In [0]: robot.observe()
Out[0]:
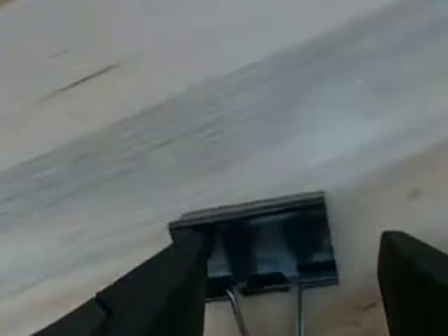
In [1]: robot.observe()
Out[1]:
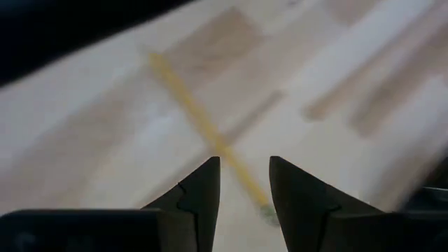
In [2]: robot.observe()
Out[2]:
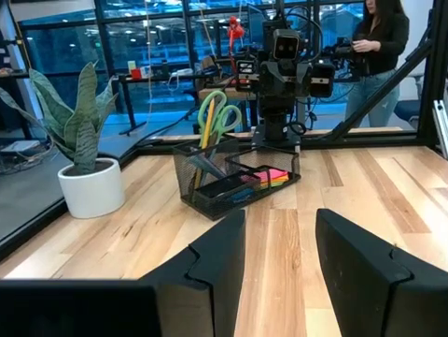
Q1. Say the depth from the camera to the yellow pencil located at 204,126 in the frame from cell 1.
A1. 188 millimeters.

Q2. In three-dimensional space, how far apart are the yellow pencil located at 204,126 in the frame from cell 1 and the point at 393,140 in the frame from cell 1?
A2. 167 millimeters.

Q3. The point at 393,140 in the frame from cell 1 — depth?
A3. 199 millimeters.

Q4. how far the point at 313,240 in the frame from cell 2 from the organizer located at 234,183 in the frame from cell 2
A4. 177 millimeters.

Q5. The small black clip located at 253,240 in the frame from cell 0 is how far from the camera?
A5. 118 millimeters.

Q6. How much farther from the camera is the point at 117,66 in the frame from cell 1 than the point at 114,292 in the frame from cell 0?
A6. 115 millimeters.

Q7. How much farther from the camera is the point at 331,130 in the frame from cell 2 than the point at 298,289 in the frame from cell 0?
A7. 638 millimeters.

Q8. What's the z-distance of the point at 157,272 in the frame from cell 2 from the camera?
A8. 64 millimeters.

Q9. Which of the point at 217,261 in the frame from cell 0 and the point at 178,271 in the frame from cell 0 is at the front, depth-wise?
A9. The point at 178,271 in the frame from cell 0.

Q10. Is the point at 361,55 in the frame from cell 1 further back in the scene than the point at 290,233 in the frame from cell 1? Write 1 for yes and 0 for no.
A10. 1

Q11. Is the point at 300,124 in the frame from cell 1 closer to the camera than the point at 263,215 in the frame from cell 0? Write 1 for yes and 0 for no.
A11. 0

